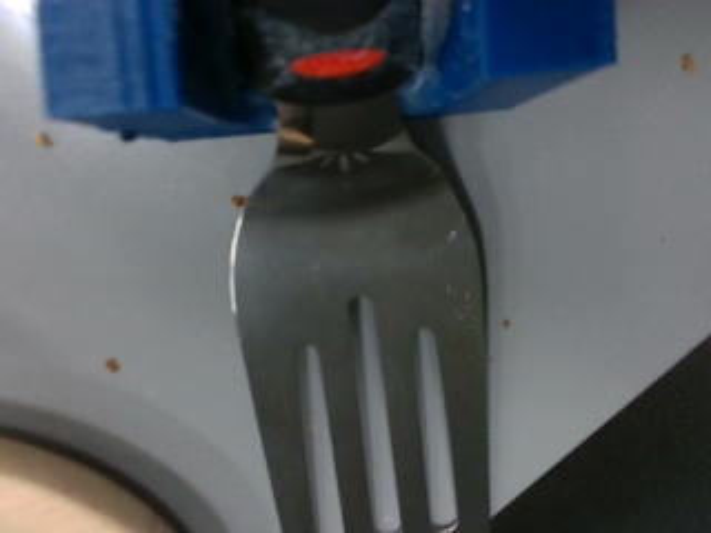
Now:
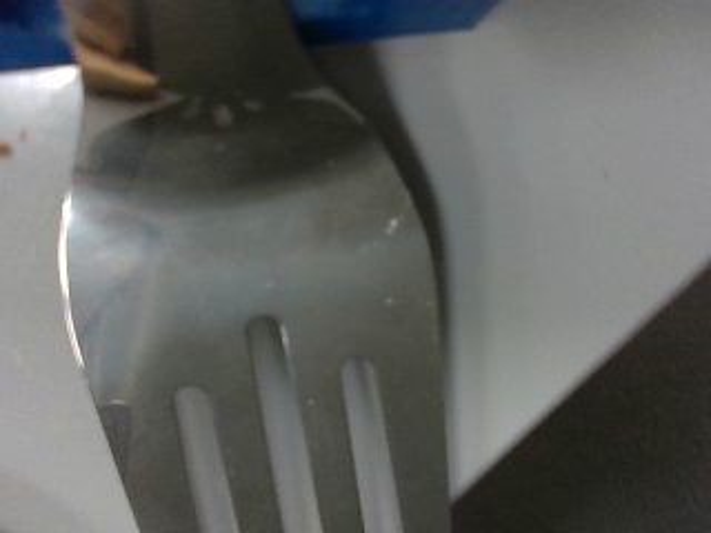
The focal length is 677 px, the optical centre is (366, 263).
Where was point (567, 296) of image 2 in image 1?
[631, 325]
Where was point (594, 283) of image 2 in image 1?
[652, 317]
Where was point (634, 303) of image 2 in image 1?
[682, 334]
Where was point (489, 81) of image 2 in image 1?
[586, 167]
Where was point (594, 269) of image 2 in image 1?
[653, 307]
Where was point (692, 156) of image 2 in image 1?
out of view
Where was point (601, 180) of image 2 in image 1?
[663, 241]
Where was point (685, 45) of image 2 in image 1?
out of view
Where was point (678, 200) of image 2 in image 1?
out of view
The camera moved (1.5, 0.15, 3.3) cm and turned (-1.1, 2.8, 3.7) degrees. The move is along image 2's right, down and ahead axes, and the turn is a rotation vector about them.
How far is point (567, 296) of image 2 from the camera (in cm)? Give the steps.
In image 1: (631, 325)
Lens distortion: small
With the camera's turn undone = (631, 325) rotated by (1.1, -2.8, -3.7) degrees = (596, 295)
Parallax in x = 596 − 567 = 29 px
Pixels from centre = 596 − 366 = 230 px
Depth = (focal length × move right − pixels from centre × move ahead) / parallax = (677 × 1.5 − 230 × 3.3) / 29 = (1015.5 − 759) / 29 = 256.5 / 29 = 8.8 cm
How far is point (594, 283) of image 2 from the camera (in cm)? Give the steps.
In image 1: (652, 317)
Lens distortion: small
With the camera's turn undone = (652, 317) rotated by (1.1, -2.8, -3.7) degrees = (616, 286)
Parallax in x = 616 − 594 = 22 px
Pixels from centre = 616 − 366 = 250 px
Depth = (focal length × move right − pixels from centre × move ahead) / parallax = (677 × 1.5 − 250 × 3.3) / 22 = (1015.5 − 825) / 22 = 190.5 / 22 = 8.7 cm
